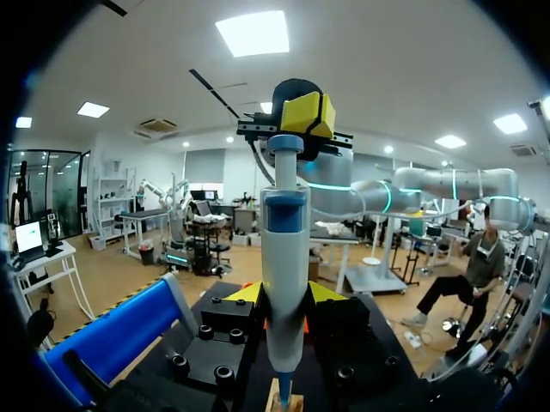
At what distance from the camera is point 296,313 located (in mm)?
103

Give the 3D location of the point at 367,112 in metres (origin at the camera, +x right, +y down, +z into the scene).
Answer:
(1.404, -1.732, 2.484)

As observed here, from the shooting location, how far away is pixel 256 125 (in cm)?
18.4

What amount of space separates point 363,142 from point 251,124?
176.66 inches

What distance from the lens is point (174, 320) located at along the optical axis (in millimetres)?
217

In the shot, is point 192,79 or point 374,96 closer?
point 192,79

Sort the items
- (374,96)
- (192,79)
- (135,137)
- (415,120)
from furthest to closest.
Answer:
(135,137)
(415,120)
(374,96)
(192,79)

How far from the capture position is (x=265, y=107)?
2674 mm

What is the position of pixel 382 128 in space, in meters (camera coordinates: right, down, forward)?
(2.008, -1.759, 3.010)

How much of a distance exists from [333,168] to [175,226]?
9.097ft

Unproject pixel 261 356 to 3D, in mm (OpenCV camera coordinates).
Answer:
(-57, 367, 365)

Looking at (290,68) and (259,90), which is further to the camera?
(259,90)

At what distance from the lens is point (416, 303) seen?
158.3 centimetres

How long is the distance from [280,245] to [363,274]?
2702 millimetres

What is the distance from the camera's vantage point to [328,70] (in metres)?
1.572

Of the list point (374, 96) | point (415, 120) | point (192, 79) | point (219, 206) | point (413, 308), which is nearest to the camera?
point (413, 308)

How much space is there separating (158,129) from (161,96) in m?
1.572

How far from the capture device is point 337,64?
142.5 cm

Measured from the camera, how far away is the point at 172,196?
263.3 cm

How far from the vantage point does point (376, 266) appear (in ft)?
9.127

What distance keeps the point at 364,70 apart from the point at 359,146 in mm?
3076

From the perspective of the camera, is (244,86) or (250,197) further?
(250,197)

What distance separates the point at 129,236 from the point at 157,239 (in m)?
1.325
